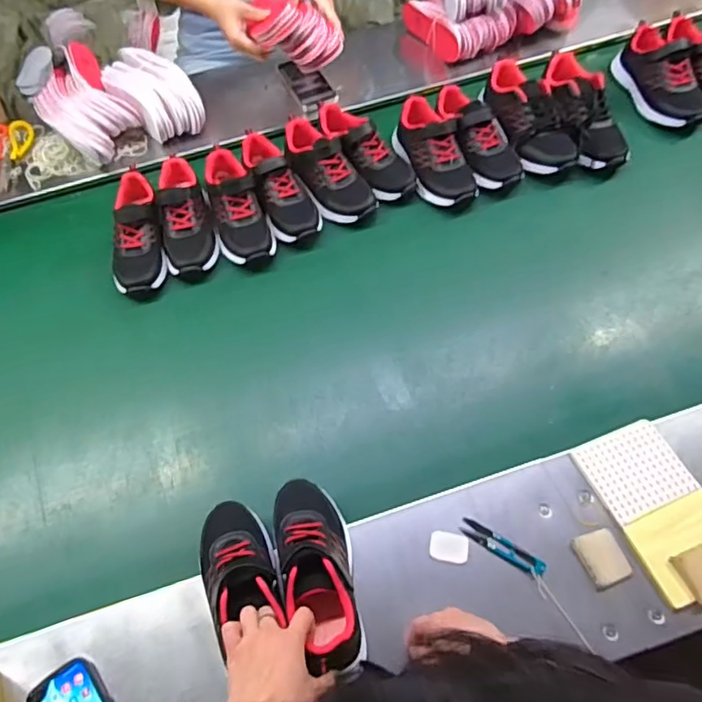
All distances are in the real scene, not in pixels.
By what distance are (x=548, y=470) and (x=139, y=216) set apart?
2.432ft

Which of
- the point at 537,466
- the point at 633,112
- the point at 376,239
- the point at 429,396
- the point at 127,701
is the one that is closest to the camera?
the point at 127,701

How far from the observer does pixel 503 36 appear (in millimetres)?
1174

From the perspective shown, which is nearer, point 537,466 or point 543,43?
point 537,466

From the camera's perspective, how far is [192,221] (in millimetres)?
921

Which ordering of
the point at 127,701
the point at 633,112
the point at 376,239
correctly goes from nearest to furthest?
1. the point at 127,701
2. the point at 376,239
3. the point at 633,112

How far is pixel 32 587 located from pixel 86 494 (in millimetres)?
133

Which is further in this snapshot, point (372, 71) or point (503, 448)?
point (372, 71)

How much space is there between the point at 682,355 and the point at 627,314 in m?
0.094

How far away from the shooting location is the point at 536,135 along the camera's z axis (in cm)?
104.1

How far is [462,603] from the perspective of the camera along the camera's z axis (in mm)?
683

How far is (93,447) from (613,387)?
76.2cm

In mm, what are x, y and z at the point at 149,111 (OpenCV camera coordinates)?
(-374, -440, 1014)

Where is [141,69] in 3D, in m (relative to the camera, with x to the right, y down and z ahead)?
(-0.408, -0.543, 1.065)

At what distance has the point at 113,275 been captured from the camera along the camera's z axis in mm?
914

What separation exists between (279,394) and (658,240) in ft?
2.188

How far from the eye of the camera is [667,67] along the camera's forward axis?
111.1 cm

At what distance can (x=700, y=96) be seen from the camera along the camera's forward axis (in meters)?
1.103

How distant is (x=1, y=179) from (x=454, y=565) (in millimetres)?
1036

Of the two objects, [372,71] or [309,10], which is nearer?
[309,10]

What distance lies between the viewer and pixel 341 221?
980 mm

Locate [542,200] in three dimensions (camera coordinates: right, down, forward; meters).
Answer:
(0.330, -0.262, 1.036)

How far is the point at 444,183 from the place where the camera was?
0.997 meters
